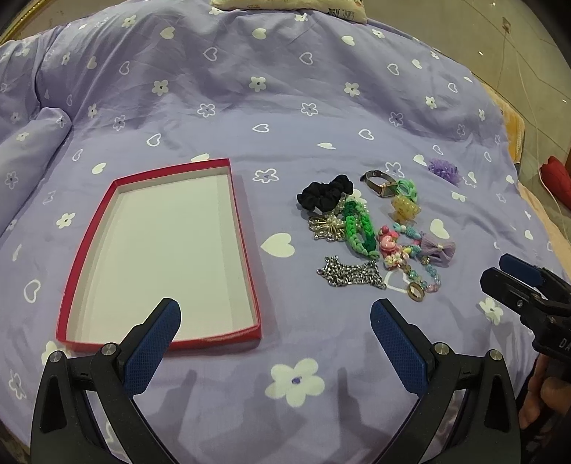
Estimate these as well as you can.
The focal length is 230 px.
### Who's farther from the camera here, the spot at (246, 362) or the empty red cardboard tray at (164, 251)?
A: the empty red cardboard tray at (164, 251)
B: the spot at (246, 362)
A: the empty red cardboard tray at (164, 251)

### Can you tell me whether the spot at (250, 243) or the spot at (304, 72) is closer to the camera?
A: the spot at (250, 243)
B: the spot at (304, 72)
A: the spot at (250, 243)

### Estimate the camera's range to the spot at (293, 292).
A: 40 cm
B: 21 cm
B: 21 cm

### How far away from the viewer does the spot at (243, 227) sit?
A: 45 cm
B: 10 cm
C: 27 cm
D: 17 cm
C: 27 cm

### which one closer to camera, the spot at (278, 151) or the spot at (342, 310)?
A: the spot at (278, 151)
B: the spot at (342, 310)
B: the spot at (342, 310)

### What is the Euclidean distance between the spot at (243, 227) and the empty red cardboard tray at (164, 251)?
A: 10 cm
B: 5 cm
A: 10 cm

